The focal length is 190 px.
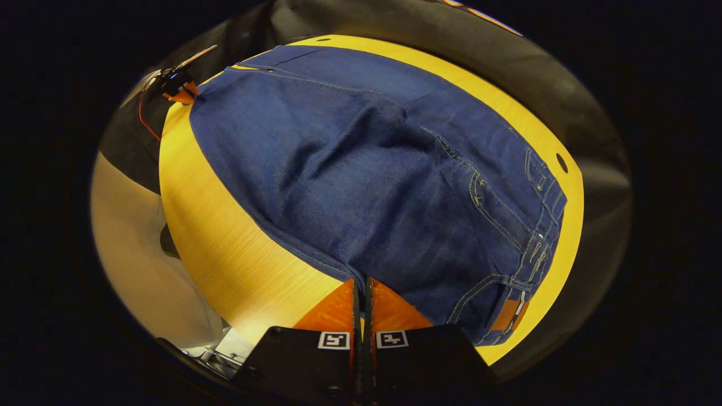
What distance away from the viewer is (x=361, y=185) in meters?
0.17

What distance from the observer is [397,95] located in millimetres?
196

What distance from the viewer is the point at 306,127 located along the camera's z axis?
0.18 m

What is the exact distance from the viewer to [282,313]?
142 millimetres

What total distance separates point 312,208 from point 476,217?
6.34 inches

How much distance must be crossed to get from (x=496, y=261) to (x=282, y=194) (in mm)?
232

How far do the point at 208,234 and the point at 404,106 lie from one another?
29.6cm

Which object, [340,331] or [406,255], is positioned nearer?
[340,331]

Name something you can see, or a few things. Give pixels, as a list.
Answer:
- waist [541, 225]

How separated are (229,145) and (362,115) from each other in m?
0.18

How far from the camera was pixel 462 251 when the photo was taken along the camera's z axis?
0.486 feet

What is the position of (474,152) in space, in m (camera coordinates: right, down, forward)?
(0.133, -0.074, 0.176)

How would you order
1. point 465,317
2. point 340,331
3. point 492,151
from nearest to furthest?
1. point 340,331
2. point 465,317
3. point 492,151

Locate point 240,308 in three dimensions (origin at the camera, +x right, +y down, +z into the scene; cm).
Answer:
(-14.0, 13.2, 14.0)

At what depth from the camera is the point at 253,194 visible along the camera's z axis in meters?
0.17

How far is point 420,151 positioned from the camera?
0.17 m

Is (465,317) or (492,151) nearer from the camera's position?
(465,317)

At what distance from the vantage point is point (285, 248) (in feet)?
0.50
